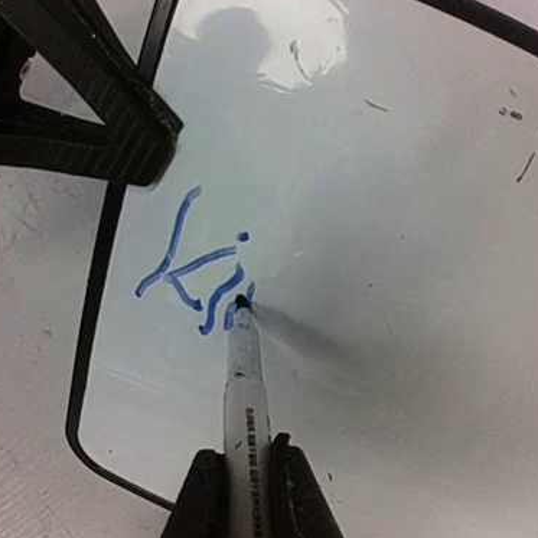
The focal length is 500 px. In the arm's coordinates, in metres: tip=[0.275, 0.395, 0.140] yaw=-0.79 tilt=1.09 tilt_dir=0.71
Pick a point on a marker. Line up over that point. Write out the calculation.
Marker: pixel (245, 391)
Going straight down, the gripper lands at: (256, 471)
Error right in the picture ~ -0.003 m
Error up in the picture ~ 0.017 m
Picture right, in the arm's axes = (cos(yaw), sin(yaw)) = (cos(-0.79), sin(-0.79)) = (0.704, -0.710)
Picture up, in the arm's axes = (-sin(yaw), cos(yaw)) = (0.710, 0.704)
Move = error right * picture right + error up * picture up = -0.003 * (0.704, -0.710) + 0.017 * (0.710, 0.704) = (0.010, 0.014) m
New position = tip + move = (0.275, 0.395) + (0.010, 0.014) = (0.285, 0.409) m
Distance to move = sqrt(0.010**2 + 0.014**2) = 0.017 m
Lined up already (within 0.02 m)? 0.017 < 0.02, so yes
